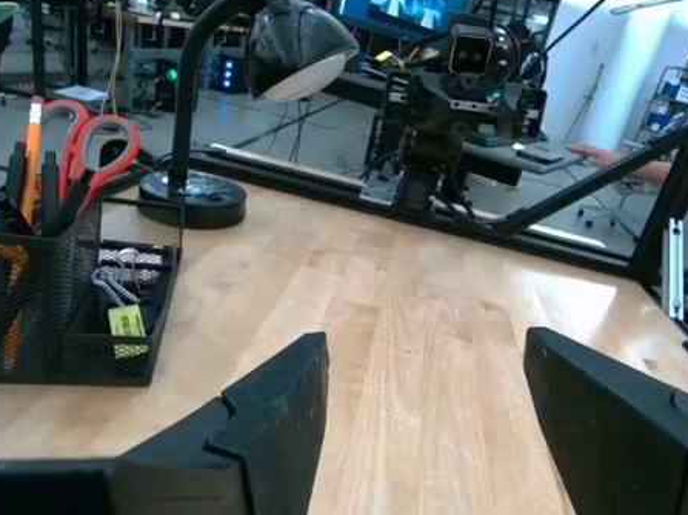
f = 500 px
Let me know the depth of pixel 388,352. A rough figure will do. 42 cm
Let me know the depth of pixel 157,11. A rough figure will do. 432 cm
Let me know the depth of pixel 637,36. A rough figure will do. 410 cm
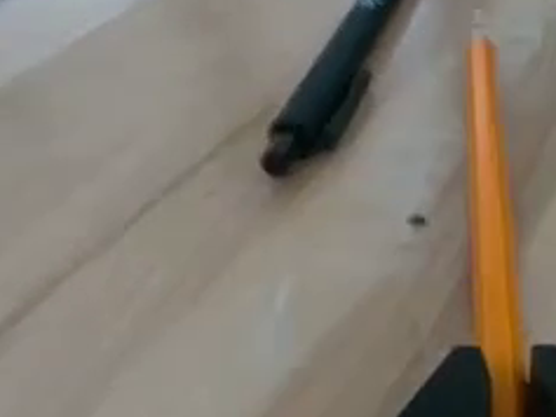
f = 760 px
Let me know the depth of pixel 92,244. A rough figure will do. 15 cm
Let me know the depth of pixel 531,319. A rough figure will do. 12 cm
Let me know the depth of pixel 414,139. A rough figure will do. 16 cm
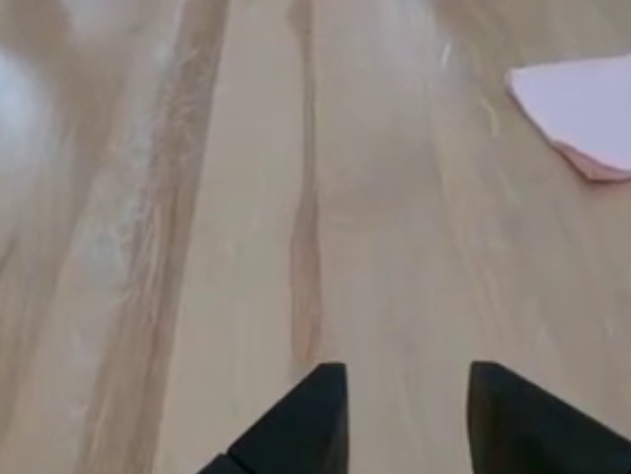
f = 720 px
Let me know the depth of pixel 189,410. A rough figure will do. 21 cm
Let me know the depth of pixel 335,27. A rough figure will do. 37 cm
Let me know the depth of pixel 162,96. A rough figure will do. 34 cm
